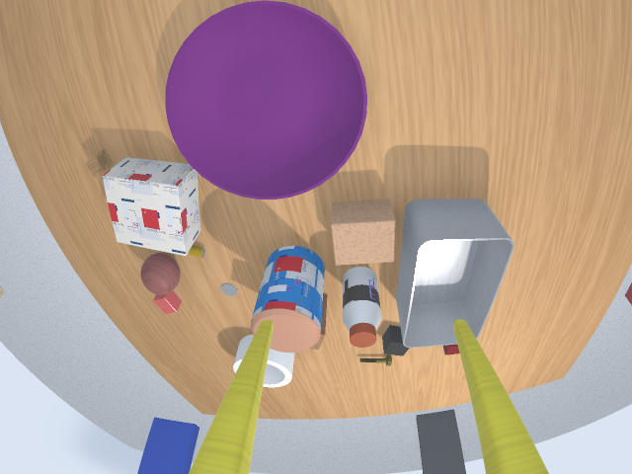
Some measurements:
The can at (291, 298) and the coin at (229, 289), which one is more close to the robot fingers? The can — that one's closer.
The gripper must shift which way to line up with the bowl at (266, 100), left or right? Going by the photo, left.
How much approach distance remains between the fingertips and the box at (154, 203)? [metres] Still 0.160m.
